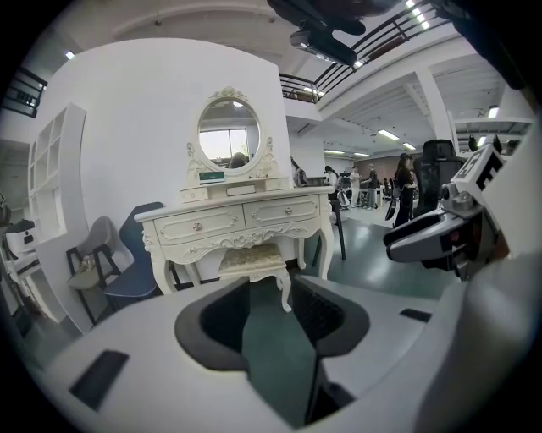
[INFO] the ornate white dressing table at x=235, y=219 depth estimate: 51.1 cm.
[INFO] camera-to-spot at x=221, y=168 distance: 75.5 cm.
[INFO] the cream stool at x=252, y=264 depth estimate: 58.1 cm.
[INFO] viewer distance to the spot at x=262, y=205: 53.2 cm.
